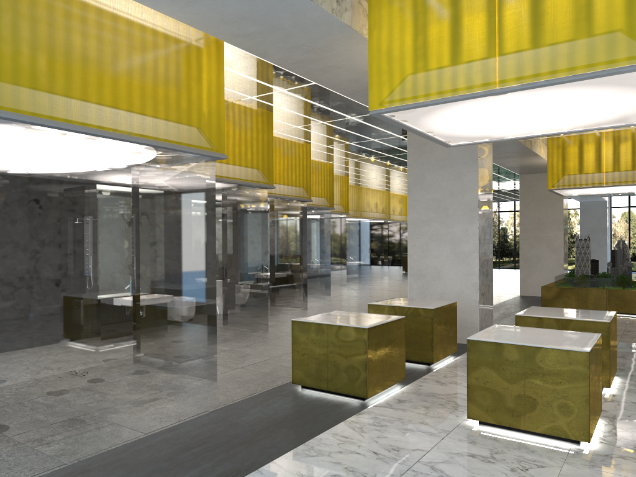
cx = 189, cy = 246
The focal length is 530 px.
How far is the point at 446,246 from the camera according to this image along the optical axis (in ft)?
41.8

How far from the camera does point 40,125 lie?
6.48 metres

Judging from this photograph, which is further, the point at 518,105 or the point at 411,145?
the point at 411,145

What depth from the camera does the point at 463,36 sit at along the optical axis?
6.35 meters

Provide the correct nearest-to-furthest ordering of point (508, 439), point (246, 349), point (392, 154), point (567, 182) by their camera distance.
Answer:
point (508, 439) < point (246, 349) < point (567, 182) < point (392, 154)

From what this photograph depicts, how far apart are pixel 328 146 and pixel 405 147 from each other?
2.86 m

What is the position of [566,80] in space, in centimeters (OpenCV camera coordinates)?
(405, -178, 568)

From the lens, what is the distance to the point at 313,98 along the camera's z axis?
1286 cm

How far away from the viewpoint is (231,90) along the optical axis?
1226 cm

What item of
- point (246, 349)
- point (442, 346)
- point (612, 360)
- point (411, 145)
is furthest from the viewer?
point (411, 145)

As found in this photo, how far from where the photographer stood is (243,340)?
42.7ft

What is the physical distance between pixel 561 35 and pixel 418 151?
7.62 meters

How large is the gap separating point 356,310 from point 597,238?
32502 millimetres

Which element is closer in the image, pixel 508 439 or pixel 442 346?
pixel 508 439

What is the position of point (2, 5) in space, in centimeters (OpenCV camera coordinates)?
(-213, -277, 609)

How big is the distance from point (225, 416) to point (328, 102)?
349 inches

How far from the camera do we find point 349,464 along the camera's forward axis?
18.9ft

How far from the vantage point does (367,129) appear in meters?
16.4

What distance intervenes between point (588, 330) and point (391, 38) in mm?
5704

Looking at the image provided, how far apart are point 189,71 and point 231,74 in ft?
9.13

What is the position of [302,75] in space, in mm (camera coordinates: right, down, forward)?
(2009, -3027, 9376)

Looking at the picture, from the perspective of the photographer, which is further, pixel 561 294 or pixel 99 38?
pixel 561 294

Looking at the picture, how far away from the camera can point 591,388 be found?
6.19 meters
